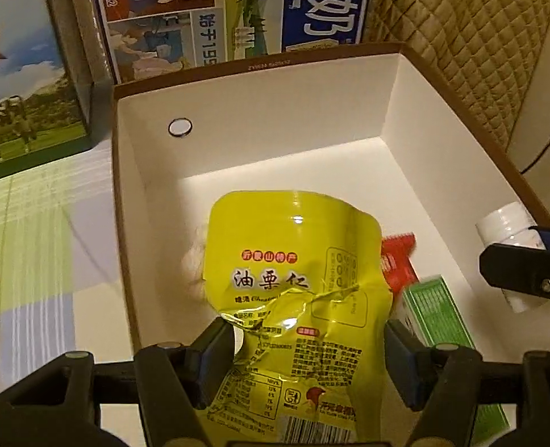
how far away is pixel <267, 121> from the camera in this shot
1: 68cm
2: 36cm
2
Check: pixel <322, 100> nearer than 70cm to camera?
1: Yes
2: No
1
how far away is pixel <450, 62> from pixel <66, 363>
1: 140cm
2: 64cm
2
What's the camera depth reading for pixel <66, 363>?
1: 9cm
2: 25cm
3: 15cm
1
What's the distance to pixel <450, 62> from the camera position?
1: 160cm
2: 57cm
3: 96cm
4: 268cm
2
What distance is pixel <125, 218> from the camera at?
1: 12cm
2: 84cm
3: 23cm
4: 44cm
3
